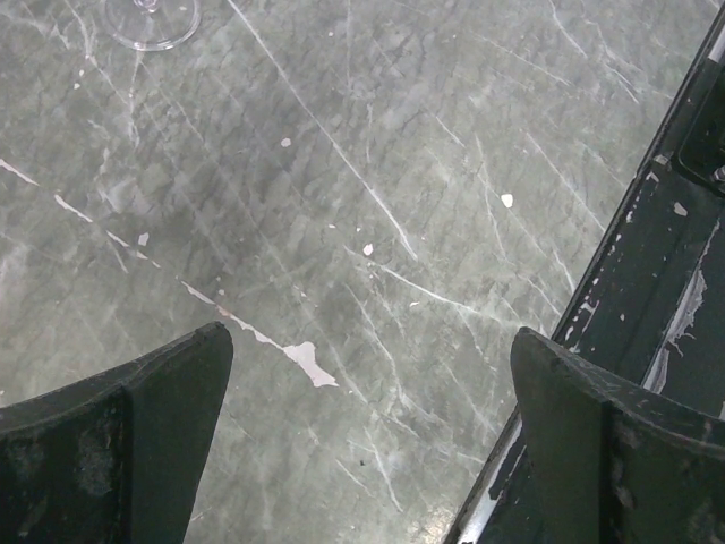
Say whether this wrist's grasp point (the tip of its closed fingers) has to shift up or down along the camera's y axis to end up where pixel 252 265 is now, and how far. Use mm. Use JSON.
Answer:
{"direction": "up", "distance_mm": 22}

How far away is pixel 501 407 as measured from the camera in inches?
11.85

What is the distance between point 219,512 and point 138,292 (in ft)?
0.448

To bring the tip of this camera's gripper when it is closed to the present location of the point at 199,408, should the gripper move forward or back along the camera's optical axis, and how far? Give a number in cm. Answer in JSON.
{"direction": "back", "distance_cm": 2.3}

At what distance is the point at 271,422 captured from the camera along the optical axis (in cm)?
28.9

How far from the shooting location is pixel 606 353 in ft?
1.035

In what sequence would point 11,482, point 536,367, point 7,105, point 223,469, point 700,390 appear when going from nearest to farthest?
point 11,482 < point 536,367 < point 223,469 < point 700,390 < point 7,105

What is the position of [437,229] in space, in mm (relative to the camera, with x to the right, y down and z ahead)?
(51, -29, 330)

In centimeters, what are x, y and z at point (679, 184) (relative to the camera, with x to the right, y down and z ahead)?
(24.0, -6.7, 35.5)

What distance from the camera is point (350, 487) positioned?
282 millimetres

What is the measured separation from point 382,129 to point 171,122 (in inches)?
5.63

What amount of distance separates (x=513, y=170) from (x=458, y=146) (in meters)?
0.044

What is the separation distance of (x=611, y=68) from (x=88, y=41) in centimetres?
39.0

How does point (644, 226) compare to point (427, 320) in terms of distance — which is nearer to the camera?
point (427, 320)

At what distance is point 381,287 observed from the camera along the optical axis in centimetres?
31.6

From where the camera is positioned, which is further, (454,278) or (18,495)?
(454,278)

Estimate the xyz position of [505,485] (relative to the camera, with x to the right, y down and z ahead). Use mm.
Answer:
(87, 129, 289)

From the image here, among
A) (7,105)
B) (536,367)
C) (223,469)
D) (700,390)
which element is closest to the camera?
(536,367)

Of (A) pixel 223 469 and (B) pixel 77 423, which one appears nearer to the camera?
(B) pixel 77 423

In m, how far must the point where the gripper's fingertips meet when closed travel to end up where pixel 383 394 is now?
0.159

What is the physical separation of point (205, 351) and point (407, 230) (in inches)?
8.54

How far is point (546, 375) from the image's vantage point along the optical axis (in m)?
0.113

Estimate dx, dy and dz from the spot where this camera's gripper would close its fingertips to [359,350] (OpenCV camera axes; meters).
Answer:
(-0.004, 0.030, 0.155)

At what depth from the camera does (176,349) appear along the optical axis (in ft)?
0.391

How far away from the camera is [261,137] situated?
0.338m

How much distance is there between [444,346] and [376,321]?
0.046 meters

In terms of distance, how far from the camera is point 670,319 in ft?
1.060
